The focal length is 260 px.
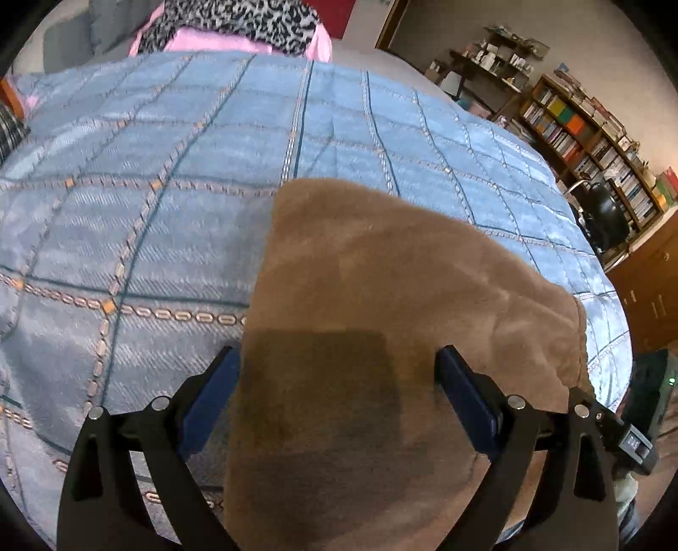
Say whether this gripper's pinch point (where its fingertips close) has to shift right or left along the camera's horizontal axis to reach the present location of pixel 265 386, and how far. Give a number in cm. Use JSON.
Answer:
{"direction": "left", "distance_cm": 3.1}

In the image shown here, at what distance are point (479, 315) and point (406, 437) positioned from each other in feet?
0.249

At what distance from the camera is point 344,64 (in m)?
1.151

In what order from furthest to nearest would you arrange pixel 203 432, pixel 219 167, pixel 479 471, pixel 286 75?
1. pixel 286 75
2. pixel 219 167
3. pixel 479 471
4. pixel 203 432

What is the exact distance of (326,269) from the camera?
13.6cm

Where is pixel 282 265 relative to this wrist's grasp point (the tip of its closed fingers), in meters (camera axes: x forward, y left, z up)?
(0.010, 0.029, 0.042)

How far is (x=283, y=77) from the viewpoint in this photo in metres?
0.380

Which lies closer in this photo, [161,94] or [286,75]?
[161,94]

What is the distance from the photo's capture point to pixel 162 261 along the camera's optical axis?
0.171 m

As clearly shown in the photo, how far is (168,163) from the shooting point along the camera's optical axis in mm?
215

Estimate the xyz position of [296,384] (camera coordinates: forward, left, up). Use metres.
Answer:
(0.106, 0.017, -0.046)

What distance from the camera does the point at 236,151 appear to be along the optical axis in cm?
25.5

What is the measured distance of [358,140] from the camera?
0.345 meters

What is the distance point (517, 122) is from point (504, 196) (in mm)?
2393

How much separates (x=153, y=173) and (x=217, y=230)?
0.110 meters

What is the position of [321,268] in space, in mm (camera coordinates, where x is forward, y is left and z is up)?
(137, 8, 5)

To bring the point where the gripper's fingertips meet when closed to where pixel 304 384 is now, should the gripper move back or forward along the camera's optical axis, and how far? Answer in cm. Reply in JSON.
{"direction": "back", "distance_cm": 2.4}

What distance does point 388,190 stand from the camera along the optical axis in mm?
300

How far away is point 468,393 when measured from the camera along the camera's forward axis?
74mm

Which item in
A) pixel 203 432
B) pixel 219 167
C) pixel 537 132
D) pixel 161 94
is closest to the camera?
pixel 203 432

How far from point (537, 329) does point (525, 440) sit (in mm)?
117

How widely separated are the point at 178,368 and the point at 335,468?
11.7 cm

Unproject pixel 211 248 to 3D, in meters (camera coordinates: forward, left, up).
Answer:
(0.190, 0.099, 0.024)

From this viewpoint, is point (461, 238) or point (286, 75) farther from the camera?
point (286, 75)

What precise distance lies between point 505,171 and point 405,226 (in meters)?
0.555

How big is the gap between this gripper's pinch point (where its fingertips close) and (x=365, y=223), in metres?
0.074
